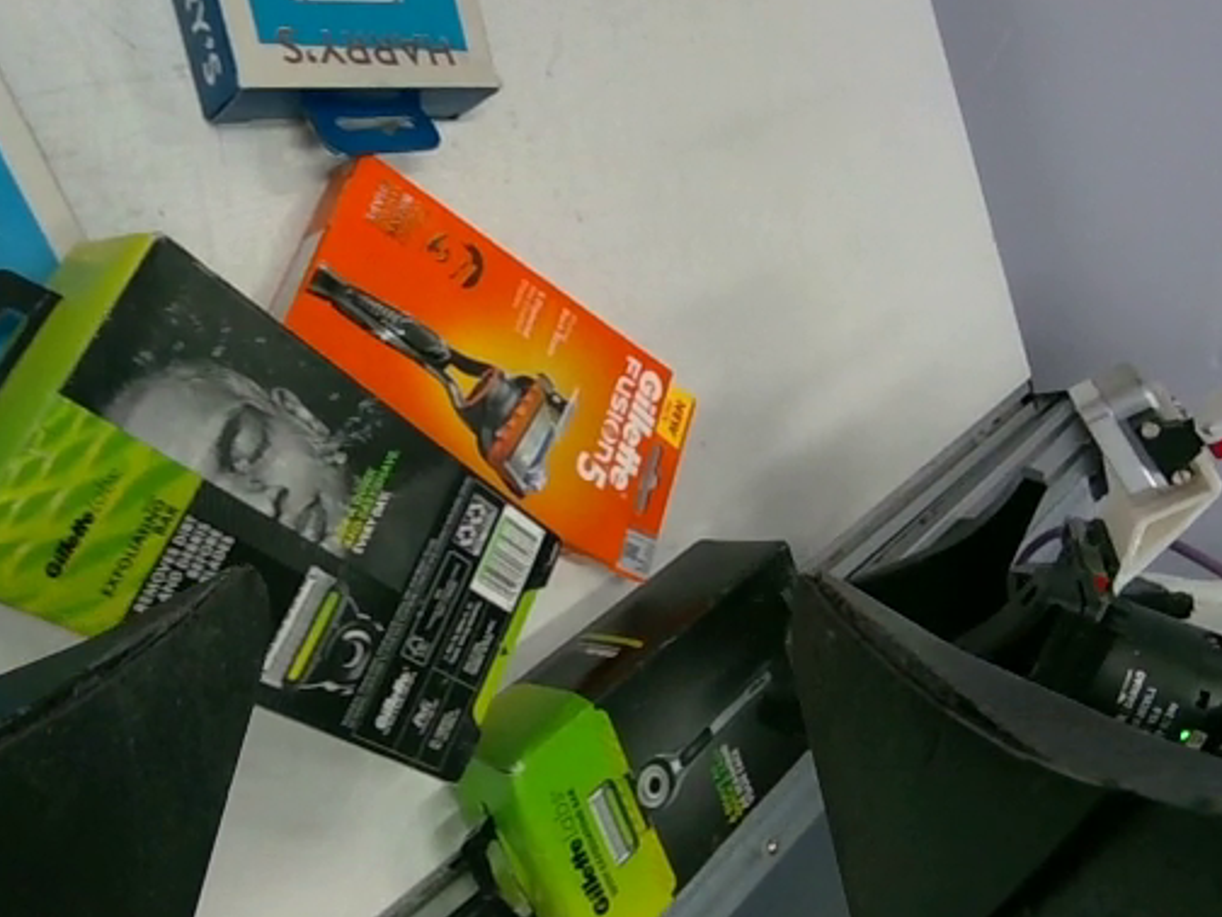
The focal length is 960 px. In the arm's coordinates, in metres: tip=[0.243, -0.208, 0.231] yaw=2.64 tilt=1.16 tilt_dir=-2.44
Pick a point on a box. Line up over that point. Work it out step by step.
Box: at (158, 442)
Going straight down, the gripper lands at: (141, 592)
Error right in the picture: about -0.022 m
Error up in the picture: about 0.036 m
Picture right, in the arm's axes = (cos(yaw), sin(yaw)) = (cos(2.64), sin(2.64)) = (-0.877, 0.481)
Picture up, in the arm's axes = (-sin(yaw), cos(yaw)) = (-0.481, -0.877)
Move = error right * picture right + error up * picture up = -0.022 * (-0.877, 0.481) + 0.036 * (-0.481, -0.877) = (0.002, -0.042) m
Target = tip + move = (0.243, -0.208) + (0.002, -0.042) = (0.245, -0.250) m
Length of the move = sqrt(0.002^2 + (-0.042)^2) = 0.042 m
Already lined up (within 0.02 m)? 0.042 >= 0.02, so no
